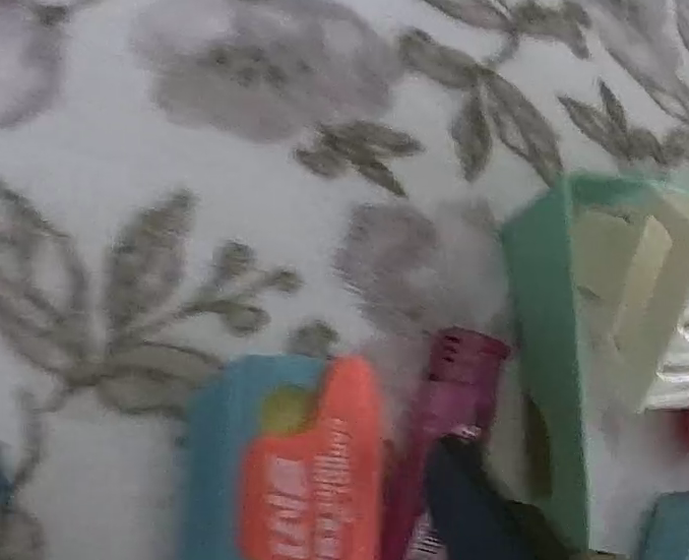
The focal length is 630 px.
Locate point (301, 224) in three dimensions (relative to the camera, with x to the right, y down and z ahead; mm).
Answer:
(-11, -14, 157)

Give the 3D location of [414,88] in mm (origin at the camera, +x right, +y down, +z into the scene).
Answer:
(22, -57, 181)

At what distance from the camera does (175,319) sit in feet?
0.461

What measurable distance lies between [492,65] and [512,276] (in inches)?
2.86

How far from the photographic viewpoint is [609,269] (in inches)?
6.52

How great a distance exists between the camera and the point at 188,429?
0.134 meters

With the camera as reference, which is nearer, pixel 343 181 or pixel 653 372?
pixel 653 372

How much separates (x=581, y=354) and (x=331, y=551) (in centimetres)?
7.0

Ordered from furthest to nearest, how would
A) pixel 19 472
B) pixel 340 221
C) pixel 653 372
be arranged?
pixel 340 221
pixel 653 372
pixel 19 472

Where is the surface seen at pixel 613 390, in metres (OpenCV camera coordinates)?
(0.081, 0.032, 0.171)

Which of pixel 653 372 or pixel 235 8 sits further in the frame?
pixel 235 8

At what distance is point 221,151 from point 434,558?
11.3 cm

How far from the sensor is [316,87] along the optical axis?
0.561 ft

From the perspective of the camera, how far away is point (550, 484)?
14.3 cm

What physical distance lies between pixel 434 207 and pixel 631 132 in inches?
3.81

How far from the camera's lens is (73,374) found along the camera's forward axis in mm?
129

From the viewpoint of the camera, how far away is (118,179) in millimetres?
146

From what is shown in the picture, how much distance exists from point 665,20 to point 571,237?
0.166 m

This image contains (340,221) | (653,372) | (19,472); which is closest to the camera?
(19,472)

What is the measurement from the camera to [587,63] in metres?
0.212

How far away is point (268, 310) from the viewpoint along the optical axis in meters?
0.148

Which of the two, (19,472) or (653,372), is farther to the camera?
(653,372)

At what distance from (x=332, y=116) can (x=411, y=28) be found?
1.84 inches
